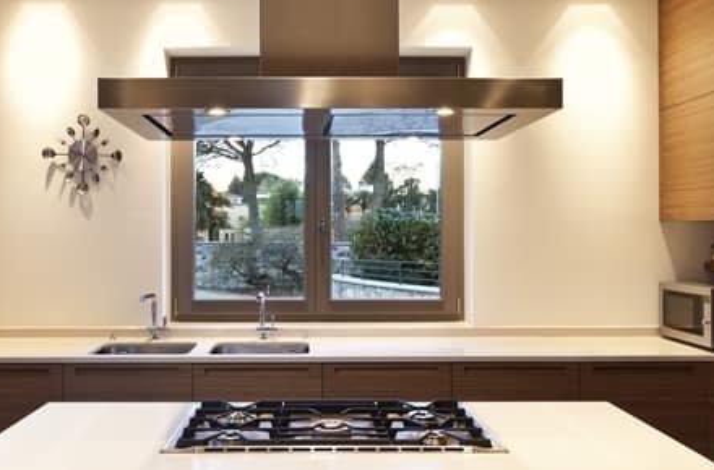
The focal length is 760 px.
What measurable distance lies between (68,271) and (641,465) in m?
3.14

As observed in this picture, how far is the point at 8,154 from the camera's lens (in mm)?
3993

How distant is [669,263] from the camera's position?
4.17 meters

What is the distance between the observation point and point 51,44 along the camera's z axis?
400 centimetres

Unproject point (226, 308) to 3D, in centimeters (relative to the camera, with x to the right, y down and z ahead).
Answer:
(-72, 41, 414)

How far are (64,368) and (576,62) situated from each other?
119 inches

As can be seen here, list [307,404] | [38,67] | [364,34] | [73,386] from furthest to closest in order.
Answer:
[38,67], [73,386], [307,404], [364,34]

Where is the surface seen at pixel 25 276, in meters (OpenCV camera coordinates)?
(-1.76, 0.22, 3.98)

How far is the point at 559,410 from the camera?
241 centimetres

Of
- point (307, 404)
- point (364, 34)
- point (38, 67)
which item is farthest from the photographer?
point (38, 67)

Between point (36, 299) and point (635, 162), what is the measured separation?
129 inches

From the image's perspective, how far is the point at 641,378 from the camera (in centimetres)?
352

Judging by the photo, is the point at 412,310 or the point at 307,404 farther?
the point at 412,310

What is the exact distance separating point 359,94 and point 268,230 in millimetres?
2451

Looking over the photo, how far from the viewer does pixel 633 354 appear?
3522mm

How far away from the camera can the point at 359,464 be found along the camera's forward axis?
180cm

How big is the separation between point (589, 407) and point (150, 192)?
256 centimetres

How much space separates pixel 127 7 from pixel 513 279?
2511 mm

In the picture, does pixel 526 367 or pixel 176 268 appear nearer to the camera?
pixel 526 367

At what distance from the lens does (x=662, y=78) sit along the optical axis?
162 inches

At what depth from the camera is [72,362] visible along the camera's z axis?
133 inches

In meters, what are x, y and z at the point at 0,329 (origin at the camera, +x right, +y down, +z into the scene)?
(-1.88, 0.50, 3.94)

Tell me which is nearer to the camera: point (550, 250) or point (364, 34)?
point (364, 34)
